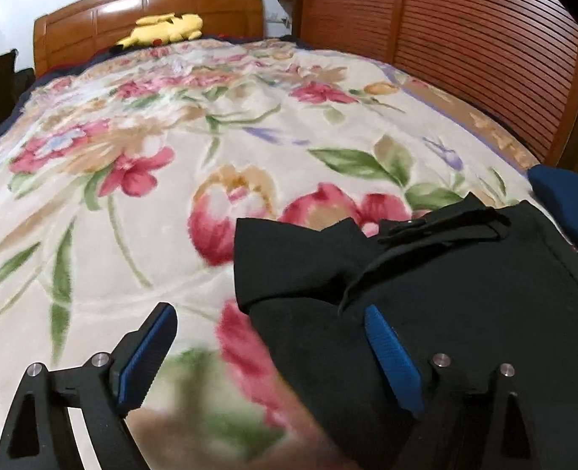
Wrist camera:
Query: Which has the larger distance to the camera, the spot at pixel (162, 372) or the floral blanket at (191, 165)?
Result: It's the floral blanket at (191, 165).
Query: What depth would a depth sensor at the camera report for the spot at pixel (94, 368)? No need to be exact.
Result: 57 millimeters or so.
